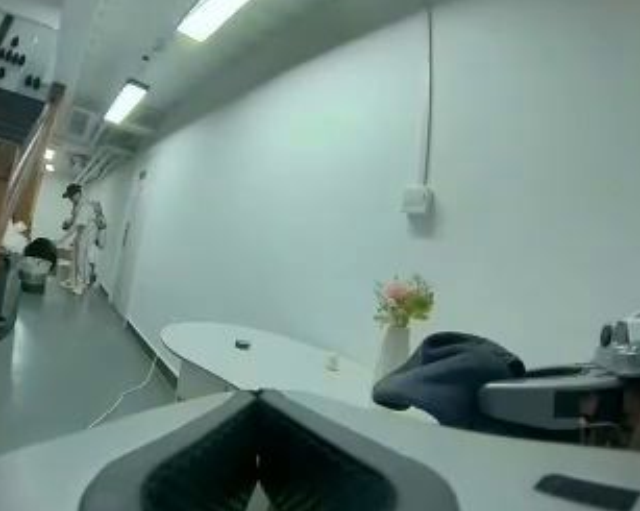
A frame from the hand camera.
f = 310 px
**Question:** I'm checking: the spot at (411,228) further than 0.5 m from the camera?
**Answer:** yep

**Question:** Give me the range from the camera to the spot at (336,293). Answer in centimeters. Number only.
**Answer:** 125.3

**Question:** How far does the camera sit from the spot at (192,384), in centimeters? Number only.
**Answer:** 84.7

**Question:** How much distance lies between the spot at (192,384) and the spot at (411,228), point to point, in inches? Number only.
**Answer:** 34.2

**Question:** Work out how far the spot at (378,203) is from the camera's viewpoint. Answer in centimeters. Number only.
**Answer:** 119.1

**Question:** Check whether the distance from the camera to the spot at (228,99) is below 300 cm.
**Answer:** yep

